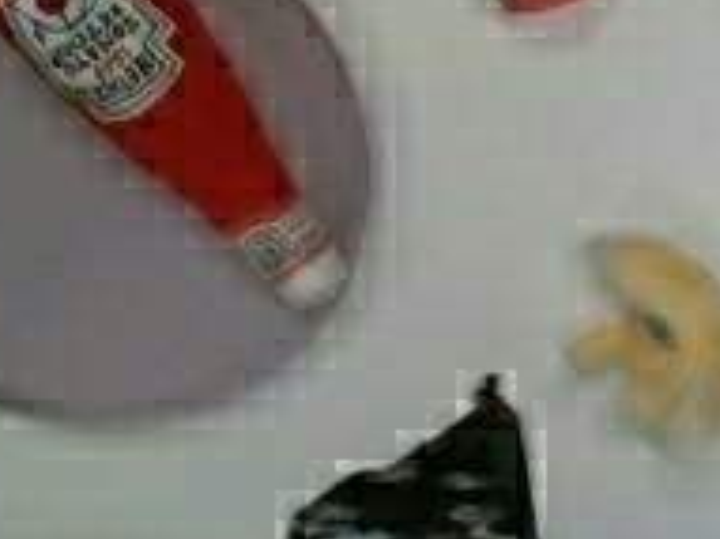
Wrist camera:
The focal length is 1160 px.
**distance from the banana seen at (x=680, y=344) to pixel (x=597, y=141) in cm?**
About 10.9 cm.

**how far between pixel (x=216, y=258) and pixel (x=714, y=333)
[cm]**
About 24.6 cm.

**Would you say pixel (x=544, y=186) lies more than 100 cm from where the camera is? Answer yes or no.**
No.

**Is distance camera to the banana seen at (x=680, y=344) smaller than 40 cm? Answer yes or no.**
No.

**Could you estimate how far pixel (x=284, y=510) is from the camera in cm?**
About 57.7 cm.

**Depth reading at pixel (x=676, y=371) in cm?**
About 56.9 cm.

